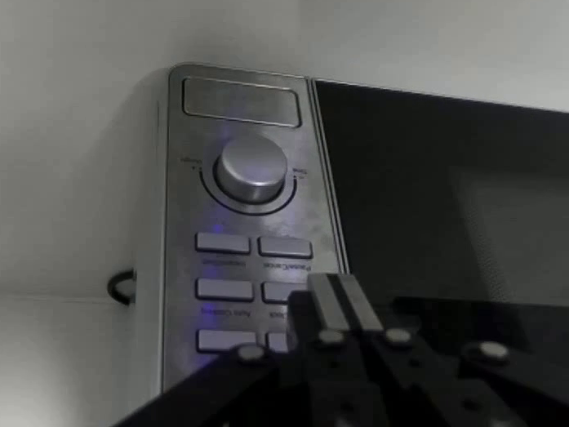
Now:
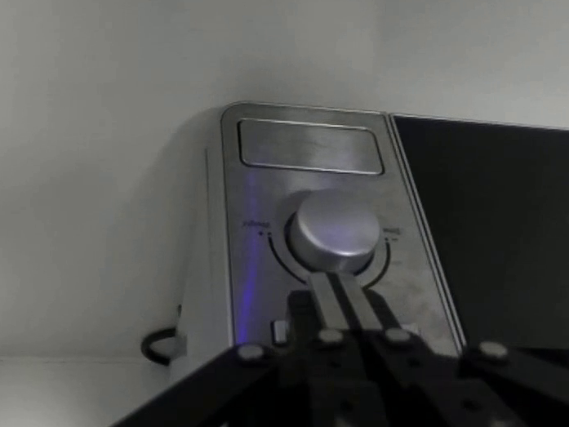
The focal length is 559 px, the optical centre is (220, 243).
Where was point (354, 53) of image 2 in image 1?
[282, 25]
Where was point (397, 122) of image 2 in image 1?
[317, 85]
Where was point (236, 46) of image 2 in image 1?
[183, 16]
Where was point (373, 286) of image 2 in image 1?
[279, 211]
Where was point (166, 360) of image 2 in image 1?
[127, 300]
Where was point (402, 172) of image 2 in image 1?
[315, 126]
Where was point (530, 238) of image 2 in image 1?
[413, 182]
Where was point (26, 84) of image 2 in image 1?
[5, 40]
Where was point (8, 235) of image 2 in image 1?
out of view
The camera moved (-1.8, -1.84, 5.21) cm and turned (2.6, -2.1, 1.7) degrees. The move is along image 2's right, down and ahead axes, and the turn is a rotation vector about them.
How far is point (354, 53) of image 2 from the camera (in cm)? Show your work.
In image 1: (282, 25)
Lens distortion: small
Without the rotation = (282, 25) rotated by (-2.6, 2.1, -1.7) degrees = (296, 51)
Disparity in x = 296 - 354 = -58 px
Pixels from centre = 296 - 220 = 76 px
Depth = (focal length × move right - pixels from centre × move ahead) / disparity = (559 × (-1.8) - 76 × 5.21) / (-58) = (-1006.2 - 395.96) / (-58) = -1402.16 / (-58) = 24.2 cm
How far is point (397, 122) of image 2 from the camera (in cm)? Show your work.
In image 1: (317, 85)
Lens distortion: small
Without the rotation = (317, 85) rotated by (-2.6, 2.1, -1.7) degrees = (333, 108)
Disparity in x = 333 - 397 = -64 px
Pixels from centre = 333 - 220 = 113 px
Depth = (focal length × move right - pixels from centre × move ahead) / disparity = (559 × (-1.8) - 113 × 5.21) / (-64) = (-1006.2 - 588.73) / (-64) = -1594.93 / (-64) = 24.9 cm
